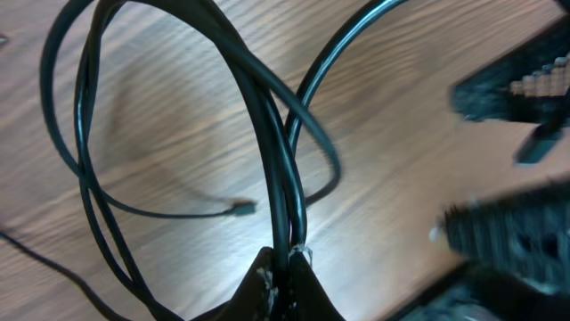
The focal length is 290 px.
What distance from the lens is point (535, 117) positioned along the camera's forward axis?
0.437 ft

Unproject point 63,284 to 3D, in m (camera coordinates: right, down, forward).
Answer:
(-0.214, 0.119, 0.276)

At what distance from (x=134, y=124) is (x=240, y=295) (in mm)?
246

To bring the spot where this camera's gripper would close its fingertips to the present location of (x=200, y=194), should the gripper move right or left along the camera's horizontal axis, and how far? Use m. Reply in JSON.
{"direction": "left", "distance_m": 0.086}

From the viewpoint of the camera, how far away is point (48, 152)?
24.7cm

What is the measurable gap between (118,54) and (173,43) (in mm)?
46

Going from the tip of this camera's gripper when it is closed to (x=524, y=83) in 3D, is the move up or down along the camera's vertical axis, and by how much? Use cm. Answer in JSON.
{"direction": "up", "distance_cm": 6.9}

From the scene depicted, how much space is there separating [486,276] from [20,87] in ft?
1.871

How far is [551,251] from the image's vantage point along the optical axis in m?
0.073

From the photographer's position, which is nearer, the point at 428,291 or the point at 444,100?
the point at 444,100

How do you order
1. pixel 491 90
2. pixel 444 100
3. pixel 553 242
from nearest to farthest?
pixel 553 242
pixel 491 90
pixel 444 100

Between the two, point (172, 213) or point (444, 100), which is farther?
point (444, 100)

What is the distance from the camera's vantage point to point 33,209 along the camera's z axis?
0.832 feet

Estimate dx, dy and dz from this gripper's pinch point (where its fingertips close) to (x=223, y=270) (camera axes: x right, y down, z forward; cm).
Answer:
(-6.8, 8.9, 22.9)

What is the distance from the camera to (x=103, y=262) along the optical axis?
28.2 cm

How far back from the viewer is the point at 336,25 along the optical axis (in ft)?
0.981

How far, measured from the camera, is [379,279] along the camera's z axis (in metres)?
0.400

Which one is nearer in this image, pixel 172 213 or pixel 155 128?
pixel 155 128

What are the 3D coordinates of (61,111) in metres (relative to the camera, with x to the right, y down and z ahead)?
(-0.191, -0.042, 0.243)

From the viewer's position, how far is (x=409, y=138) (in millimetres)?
360

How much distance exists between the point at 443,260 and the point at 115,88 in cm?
47.6

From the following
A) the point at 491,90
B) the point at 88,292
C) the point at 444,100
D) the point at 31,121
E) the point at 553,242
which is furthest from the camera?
the point at 444,100

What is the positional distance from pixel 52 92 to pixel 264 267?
26.3 centimetres

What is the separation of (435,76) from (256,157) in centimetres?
24.1

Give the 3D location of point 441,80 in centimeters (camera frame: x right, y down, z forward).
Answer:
(19.2, -9.9, 35.5)

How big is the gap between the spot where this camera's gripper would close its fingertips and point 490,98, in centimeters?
12.5

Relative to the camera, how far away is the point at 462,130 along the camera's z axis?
15.14 inches
